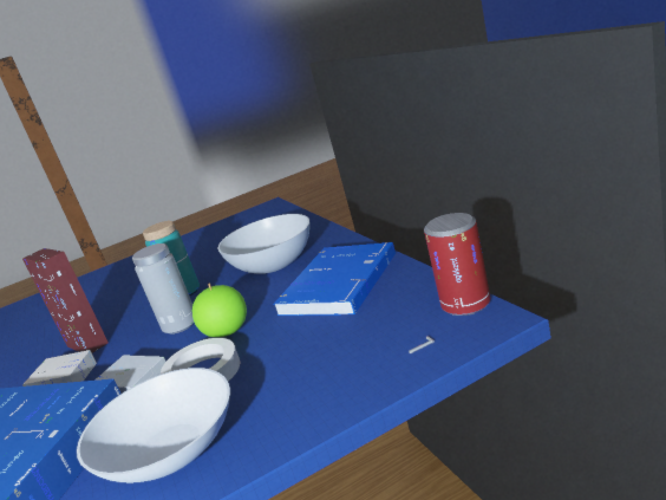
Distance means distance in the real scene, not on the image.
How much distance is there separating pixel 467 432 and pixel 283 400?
974 mm

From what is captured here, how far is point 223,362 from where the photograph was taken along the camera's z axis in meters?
0.774

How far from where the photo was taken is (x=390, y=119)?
124.9 centimetres

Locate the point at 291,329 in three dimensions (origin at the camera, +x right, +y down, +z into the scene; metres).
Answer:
(-0.062, 0.116, 0.860)

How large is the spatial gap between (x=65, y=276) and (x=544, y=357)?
0.850 metres

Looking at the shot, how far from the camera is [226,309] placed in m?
0.855

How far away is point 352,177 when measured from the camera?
1545 mm

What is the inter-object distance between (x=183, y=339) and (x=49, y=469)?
31.3 centimetres

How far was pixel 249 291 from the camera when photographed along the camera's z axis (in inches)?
40.38

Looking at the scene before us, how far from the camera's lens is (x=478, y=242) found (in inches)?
29.25

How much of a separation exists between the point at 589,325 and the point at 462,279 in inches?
12.95

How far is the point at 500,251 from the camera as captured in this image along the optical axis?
1.082 metres

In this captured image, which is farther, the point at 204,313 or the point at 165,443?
the point at 204,313

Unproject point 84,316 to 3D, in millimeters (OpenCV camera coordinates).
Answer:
(-408, 108, 950)

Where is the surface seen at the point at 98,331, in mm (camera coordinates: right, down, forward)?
(-392, 136, 970)

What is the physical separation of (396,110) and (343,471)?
1.192 m

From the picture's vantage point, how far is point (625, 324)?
873 mm

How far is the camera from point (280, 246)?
101.6cm

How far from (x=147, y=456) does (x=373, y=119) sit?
89.1cm
